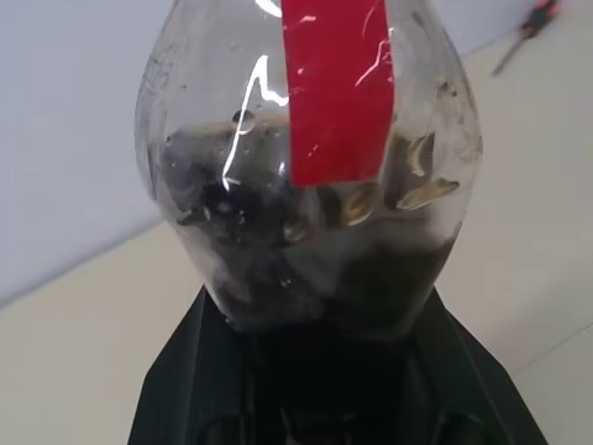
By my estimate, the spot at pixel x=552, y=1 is 574 millimeters from the camera.
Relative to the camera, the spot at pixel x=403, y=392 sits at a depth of 68 millimeters.
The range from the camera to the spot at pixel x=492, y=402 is 64 millimeters.
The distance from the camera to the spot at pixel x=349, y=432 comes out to 72 millimeters.
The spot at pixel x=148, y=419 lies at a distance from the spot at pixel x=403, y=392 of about 34 millimeters.
